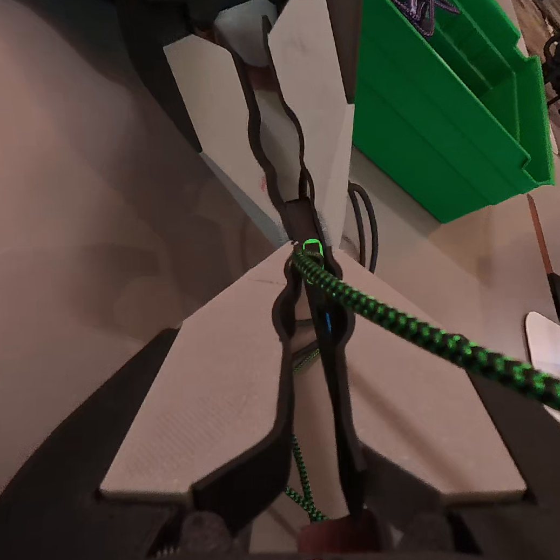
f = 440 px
**I want the one farther from the camera, point (128, 168) or point (224, 344).**
point (128, 168)

**Looking at this photo, what's the depth of point (469, 413), in centimeters? Just the number.**
7.3

**Now determine: point (60, 516) or point (526, 228), which is farther from the camera?**
point (526, 228)

**How far is point (348, 33) from where the picture was taken, in centimeters? Just the number.**
16.2

**For this image, determine the depth of point (461, 344). Use centimeters. Just the number.**
8.0

**Between point (348, 33) and point (60, 516), how far is it, in centimeters? Just the number.**
16.9

